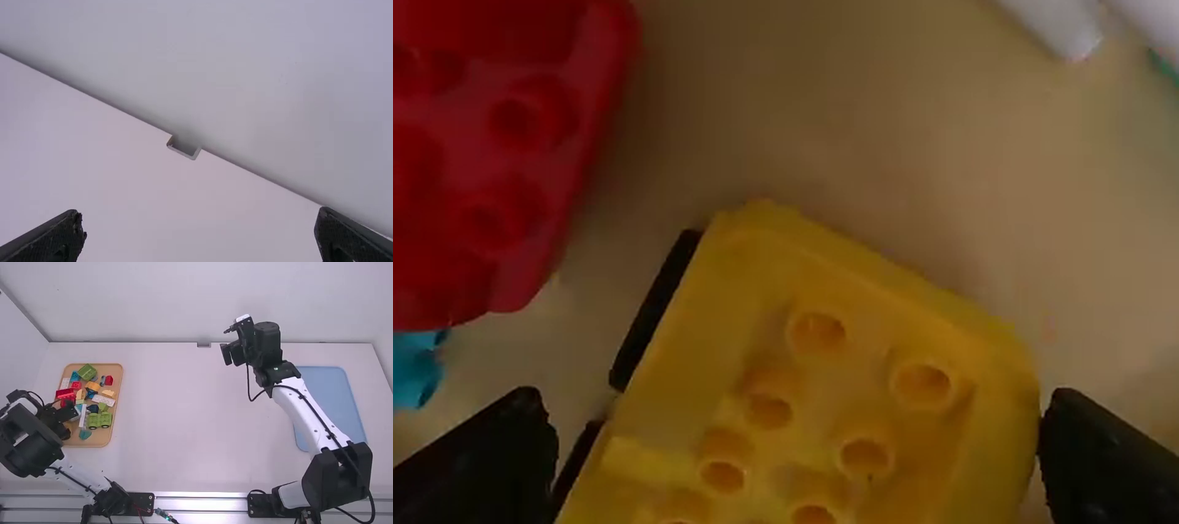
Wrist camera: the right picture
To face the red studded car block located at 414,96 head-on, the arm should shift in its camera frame up.
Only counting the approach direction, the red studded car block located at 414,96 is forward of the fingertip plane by 0.5 inches.
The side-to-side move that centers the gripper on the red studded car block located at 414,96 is 2.0 inches to the left.
